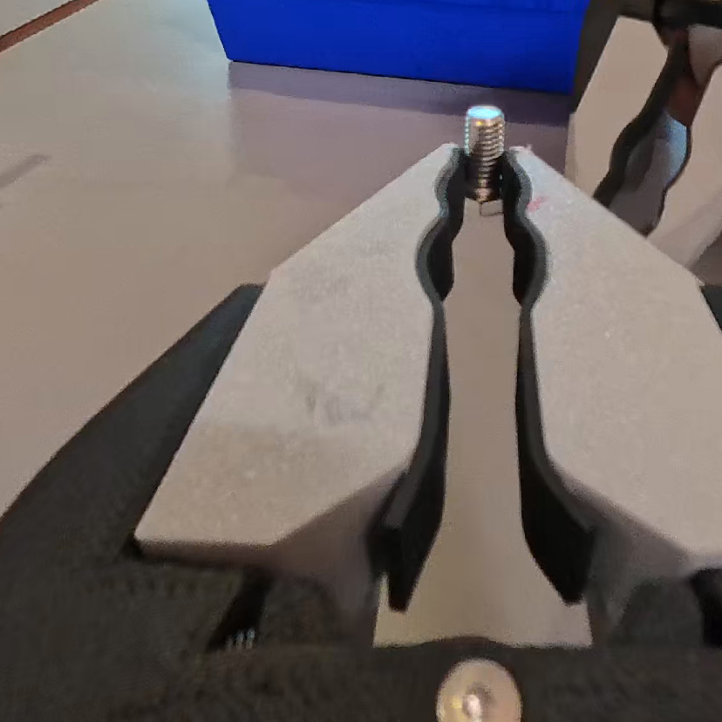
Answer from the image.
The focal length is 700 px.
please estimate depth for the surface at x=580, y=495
about 70 mm

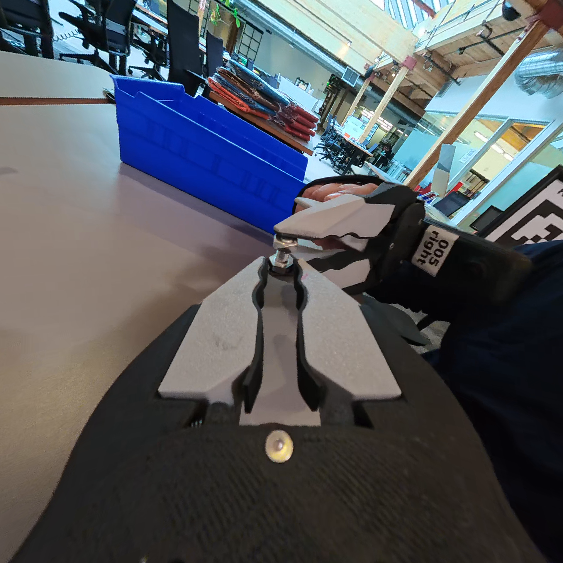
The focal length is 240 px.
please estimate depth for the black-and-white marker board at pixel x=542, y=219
about 656 mm

